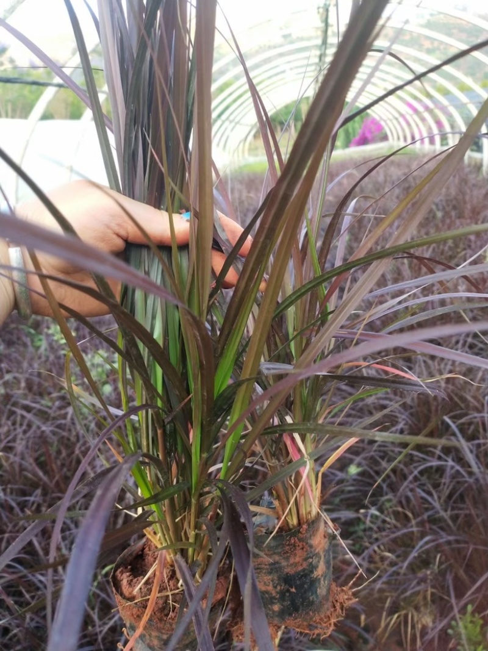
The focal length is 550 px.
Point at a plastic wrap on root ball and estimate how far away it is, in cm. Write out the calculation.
Location: (294, 571)
Endpoints: (282, 622), (307, 523)
Size in the image = √((307 - 282)² + (622 - 523)²) = 102 px
True size ≈ 7.5 cm
Depth = focal length × true size / size in the image = 550 × 7.5 / 102 = 40.4 cm
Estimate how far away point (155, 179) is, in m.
0.370
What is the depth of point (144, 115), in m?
0.358
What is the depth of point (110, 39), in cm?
35.5
